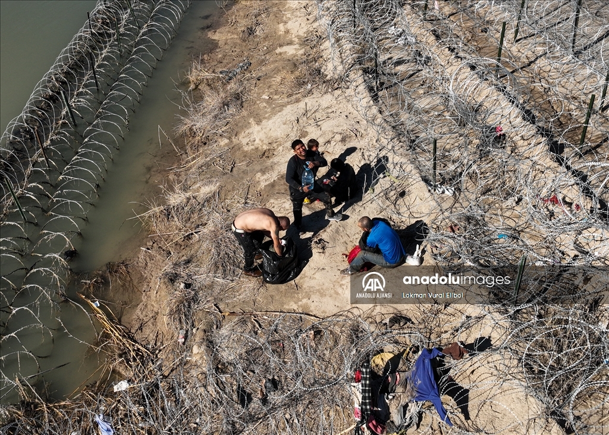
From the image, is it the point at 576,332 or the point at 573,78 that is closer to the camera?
the point at 576,332

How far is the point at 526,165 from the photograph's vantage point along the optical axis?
9695mm

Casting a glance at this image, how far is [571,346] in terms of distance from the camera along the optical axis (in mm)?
7289

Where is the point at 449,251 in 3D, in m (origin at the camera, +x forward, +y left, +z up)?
(8.69, -2.42, -0.56)

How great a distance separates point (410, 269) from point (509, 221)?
6.86 ft

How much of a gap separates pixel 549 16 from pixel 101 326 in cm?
1256

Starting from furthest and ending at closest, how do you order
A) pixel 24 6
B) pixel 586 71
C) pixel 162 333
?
1. pixel 24 6
2. pixel 586 71
3. pixel 162 333

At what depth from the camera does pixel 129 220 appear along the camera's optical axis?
1148cm

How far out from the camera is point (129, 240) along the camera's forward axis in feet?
36.2

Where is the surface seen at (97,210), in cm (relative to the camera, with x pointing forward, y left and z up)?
(1180, 468, 15)

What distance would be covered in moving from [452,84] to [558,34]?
3991 mm

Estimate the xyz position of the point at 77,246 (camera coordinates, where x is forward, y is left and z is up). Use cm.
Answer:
(1103, 480, -60)

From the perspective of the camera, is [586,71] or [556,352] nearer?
[556,352]

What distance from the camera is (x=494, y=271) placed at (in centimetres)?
835

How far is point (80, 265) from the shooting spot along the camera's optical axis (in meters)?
10.6

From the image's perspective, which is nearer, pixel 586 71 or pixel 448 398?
pixel 448 398

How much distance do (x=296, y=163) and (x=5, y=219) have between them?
6.96m

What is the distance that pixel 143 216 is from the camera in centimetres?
1144

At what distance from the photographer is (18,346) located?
31.1ft

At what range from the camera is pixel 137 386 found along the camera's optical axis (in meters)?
8.08

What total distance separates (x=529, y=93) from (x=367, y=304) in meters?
6.47

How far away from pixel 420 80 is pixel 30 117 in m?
10.1

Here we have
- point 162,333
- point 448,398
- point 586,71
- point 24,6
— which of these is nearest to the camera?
point 448,398
